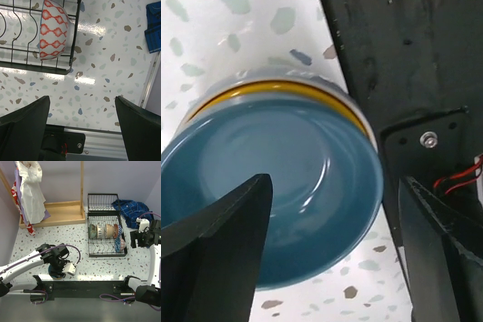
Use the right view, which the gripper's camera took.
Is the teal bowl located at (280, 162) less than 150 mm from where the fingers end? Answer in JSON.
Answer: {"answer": true}
